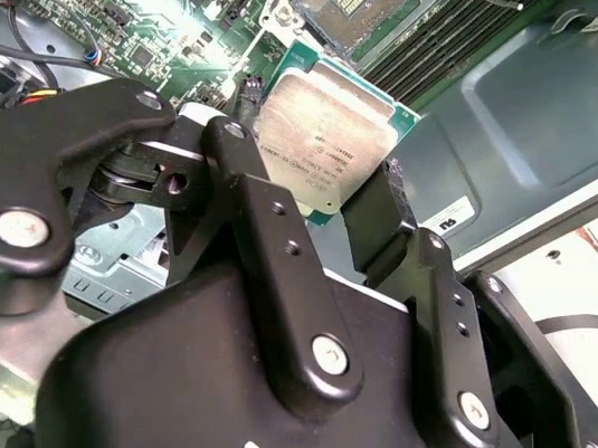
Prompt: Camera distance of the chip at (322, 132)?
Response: Roughly 14.3 centimetres.

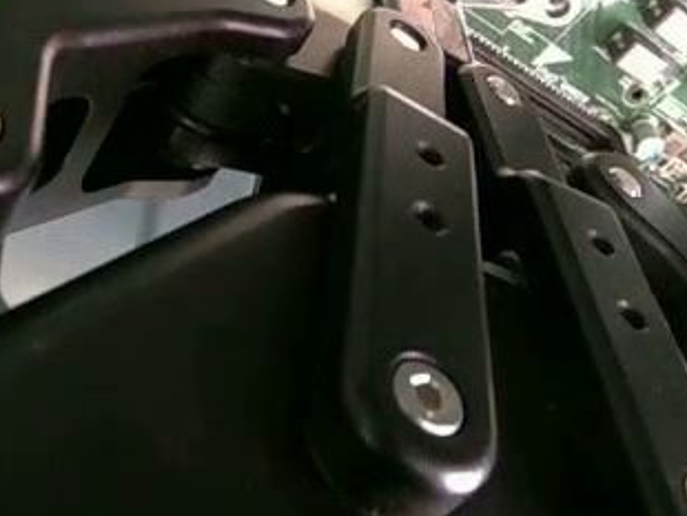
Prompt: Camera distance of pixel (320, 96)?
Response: Roughly 11.9 centimetres.

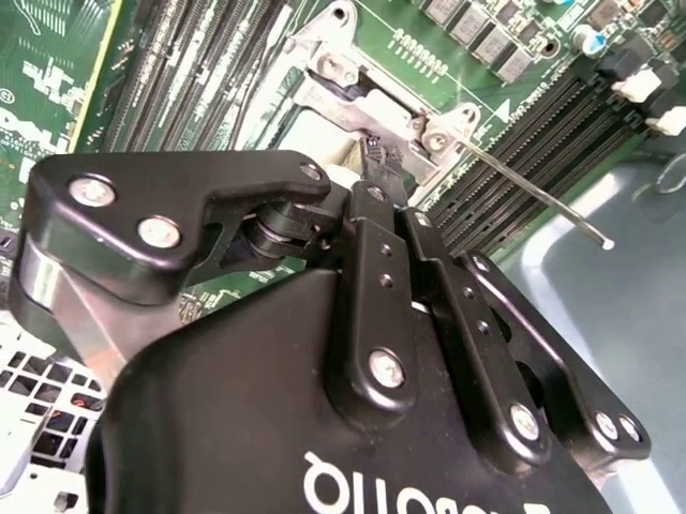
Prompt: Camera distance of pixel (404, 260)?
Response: Roughly 10.1 centimetres.

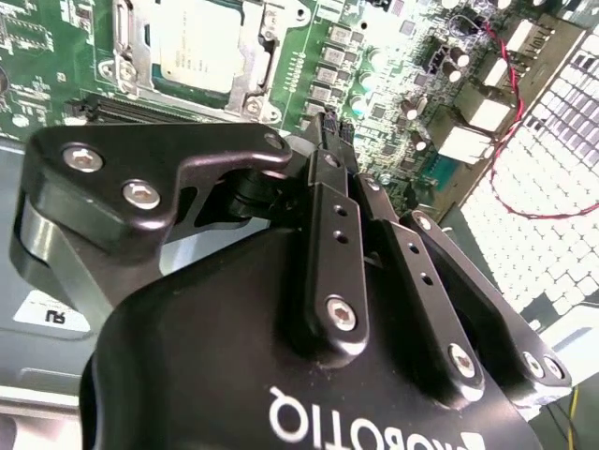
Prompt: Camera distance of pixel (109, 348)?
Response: Roughly 5.7 centimetres.

